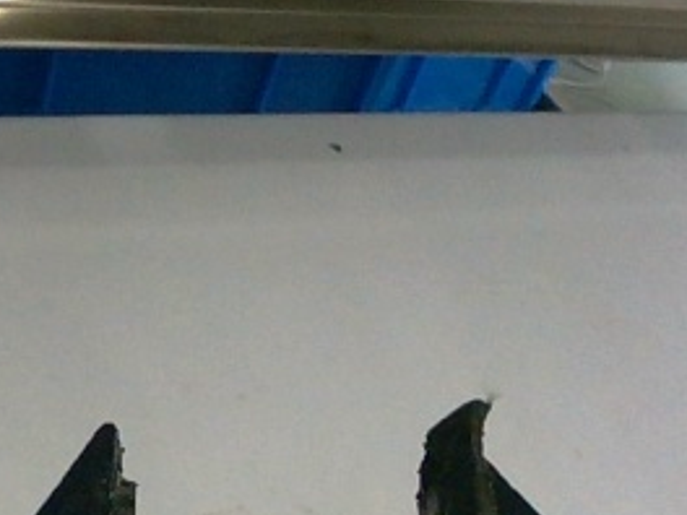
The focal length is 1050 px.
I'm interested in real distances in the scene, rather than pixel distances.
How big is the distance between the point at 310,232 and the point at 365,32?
0.10 m

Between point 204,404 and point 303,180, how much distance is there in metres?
0.15

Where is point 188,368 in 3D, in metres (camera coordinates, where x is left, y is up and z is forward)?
(0.067, -0.047, 0.443)

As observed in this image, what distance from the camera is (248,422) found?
436 millimetres

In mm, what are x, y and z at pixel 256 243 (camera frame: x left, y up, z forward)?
(43, 7, 503)

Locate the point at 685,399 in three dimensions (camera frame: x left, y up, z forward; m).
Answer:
(-0.163, -0.068, 0.539)

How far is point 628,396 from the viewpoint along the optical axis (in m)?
0.53

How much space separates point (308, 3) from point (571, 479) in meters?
0.24

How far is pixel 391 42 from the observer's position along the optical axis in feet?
1.63

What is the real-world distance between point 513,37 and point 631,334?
6.34 inches

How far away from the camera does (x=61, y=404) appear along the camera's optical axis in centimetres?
41.0

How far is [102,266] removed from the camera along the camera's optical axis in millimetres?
461

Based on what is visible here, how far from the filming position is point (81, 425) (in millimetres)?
407

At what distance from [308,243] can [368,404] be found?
9.2 centimetres

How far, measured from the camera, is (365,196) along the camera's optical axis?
0.55 meters

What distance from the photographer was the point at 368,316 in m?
0.50

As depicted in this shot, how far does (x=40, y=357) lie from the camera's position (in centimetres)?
41.9

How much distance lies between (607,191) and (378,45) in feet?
0.66
